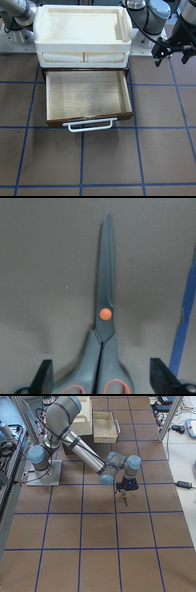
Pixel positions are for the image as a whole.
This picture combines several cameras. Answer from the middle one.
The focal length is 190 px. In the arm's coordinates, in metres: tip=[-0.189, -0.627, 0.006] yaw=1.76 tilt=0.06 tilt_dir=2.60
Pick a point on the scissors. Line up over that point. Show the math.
Scissors: at (105, 314)
Where the gripper would land: (100, 364)
Gap right in the picture ≈ 0.005 m
Gap up in the picture ≈ 0.044 m
Picture right, in the arm's axes = (cos(yaw), sin(yaw)) = (cos(1.76), sin(1.76)) = (-0.188, 0.982)
Picture up, in the arm's axes = (-sin(yaw), cos(yaw)) = (-0.982, -0.188)
Move = gap right × picture right + gap up × picture up = 0.005 × (-0.188, 0.982) + 0.044 × (-0.982, -0.188) = (-0.044, -0.003) m
New position = tip + move = (-0.189, -0.627) + (-0.044, -0.003) = (-0.233, -0.630) m
Distance to move = √((-0.044)² + (-0.003)²) = 0.044 m
Lined up before moving (within 0.02 m)? 0.044 ≥ 0.02, so no
